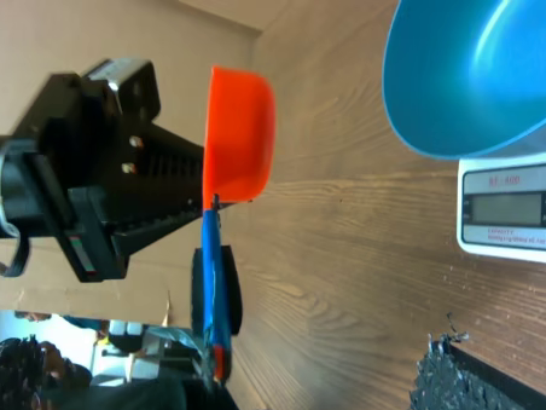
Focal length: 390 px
the blue bowl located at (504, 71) left-right relation to gripper = right
the scale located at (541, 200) left/right of gripper = right
up/down move to align with the blue bowl (tool frame) = 2.0 inches up
the orange scoop alignment move from the gripper's centerline = 0.1 inches right; 1.7 inches up
TCP to the orange scoop along tool axis = 3.6 inches
